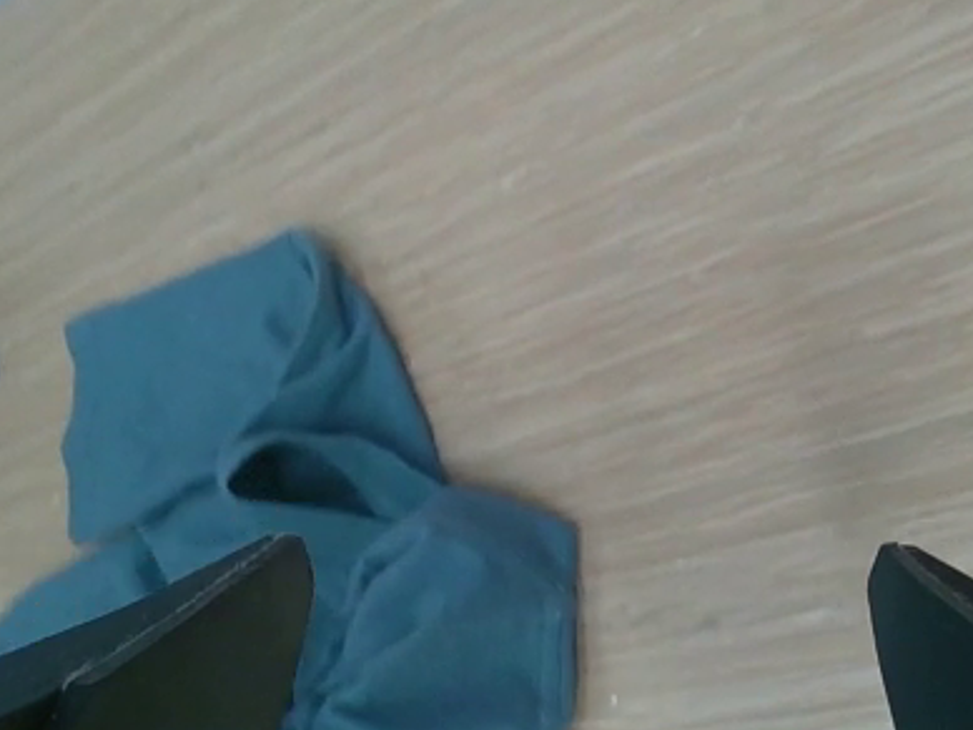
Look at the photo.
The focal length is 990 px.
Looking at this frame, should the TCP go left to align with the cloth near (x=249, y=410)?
Yes
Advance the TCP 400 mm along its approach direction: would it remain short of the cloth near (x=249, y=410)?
No
